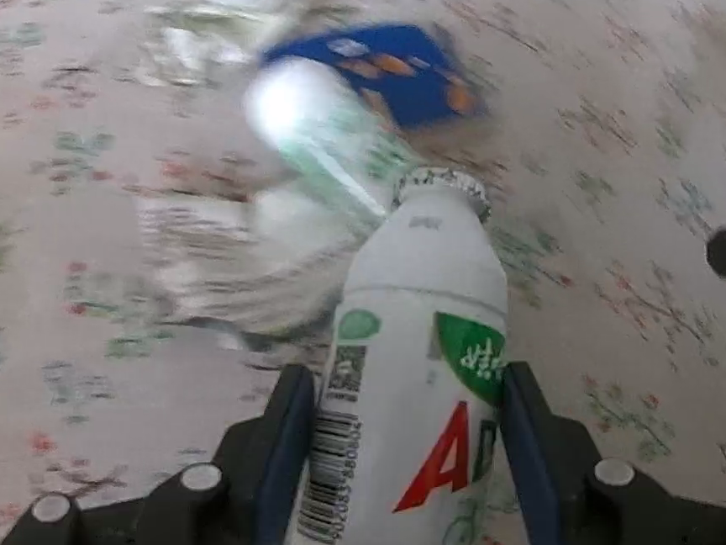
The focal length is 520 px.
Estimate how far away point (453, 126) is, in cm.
23.7
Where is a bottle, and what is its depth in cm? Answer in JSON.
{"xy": [390, 515], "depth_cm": 9.2}
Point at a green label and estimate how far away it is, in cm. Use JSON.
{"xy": [474, 348], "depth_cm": 10.6}
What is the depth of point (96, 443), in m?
0.15
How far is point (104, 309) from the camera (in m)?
0.18
